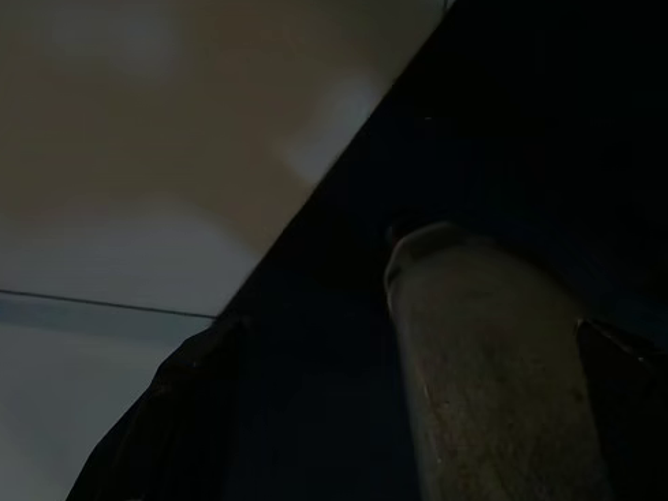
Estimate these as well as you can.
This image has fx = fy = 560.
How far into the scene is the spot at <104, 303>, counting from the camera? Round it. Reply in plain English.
From the look of it, the spot at <104, 303> is 25 inches from the camera.
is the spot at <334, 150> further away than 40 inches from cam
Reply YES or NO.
NO
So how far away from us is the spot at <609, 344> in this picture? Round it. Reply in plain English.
The estimated depth of the spot at <609, 344> from the camera is 4 inches.
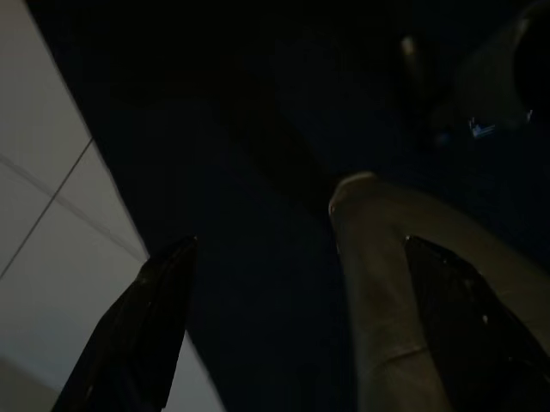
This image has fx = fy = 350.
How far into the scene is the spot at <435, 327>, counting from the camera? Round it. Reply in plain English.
From the look of it, the spot at <435, 327> is 4 inches from the camera.
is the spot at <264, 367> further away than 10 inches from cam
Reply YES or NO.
YES
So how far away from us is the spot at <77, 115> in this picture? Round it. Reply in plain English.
The estimated depth of the spot at <77, 115> from the camera is 26 inches.
